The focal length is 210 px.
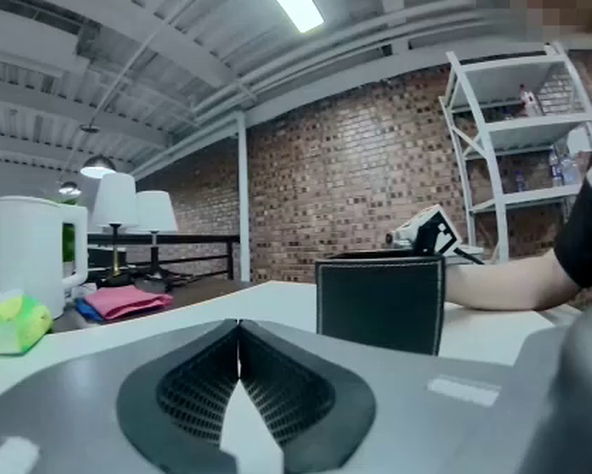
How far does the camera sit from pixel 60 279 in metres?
0.24

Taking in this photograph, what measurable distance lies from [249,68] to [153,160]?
102.17 inches

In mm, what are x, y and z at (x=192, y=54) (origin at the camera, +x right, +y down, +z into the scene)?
(-972, -1940, 1589)

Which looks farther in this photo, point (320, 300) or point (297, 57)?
point (297, 57)

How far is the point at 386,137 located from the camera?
1984mm

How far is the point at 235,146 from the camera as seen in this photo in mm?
2721

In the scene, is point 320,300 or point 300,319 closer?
point 320,300

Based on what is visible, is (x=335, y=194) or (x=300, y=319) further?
(x=335, y=194)

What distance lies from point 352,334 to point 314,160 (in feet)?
7.59

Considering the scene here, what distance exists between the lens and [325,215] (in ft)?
7.36

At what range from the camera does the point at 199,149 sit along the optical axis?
3004 mm

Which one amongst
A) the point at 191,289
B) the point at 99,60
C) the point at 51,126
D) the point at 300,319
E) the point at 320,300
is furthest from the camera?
the point at 51,126

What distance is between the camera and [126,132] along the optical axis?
99.40 inches

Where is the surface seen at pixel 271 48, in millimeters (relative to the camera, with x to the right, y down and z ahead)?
(-146, -2152, 1932)

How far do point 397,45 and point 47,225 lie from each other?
116.51 inches

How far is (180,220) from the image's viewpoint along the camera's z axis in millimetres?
3159

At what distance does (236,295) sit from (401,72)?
8.562ft

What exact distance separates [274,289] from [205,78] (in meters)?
2.55

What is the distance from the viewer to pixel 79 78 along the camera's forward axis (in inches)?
53.98

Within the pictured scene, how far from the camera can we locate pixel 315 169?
228.7cm

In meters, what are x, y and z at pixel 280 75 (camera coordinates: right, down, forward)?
(-0.079, -1.755, 1.980)

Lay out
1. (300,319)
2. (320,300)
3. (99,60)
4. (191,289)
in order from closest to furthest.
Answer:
(320,300), (300,319), (191,289), (99,60)

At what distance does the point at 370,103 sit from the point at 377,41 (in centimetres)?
63.8
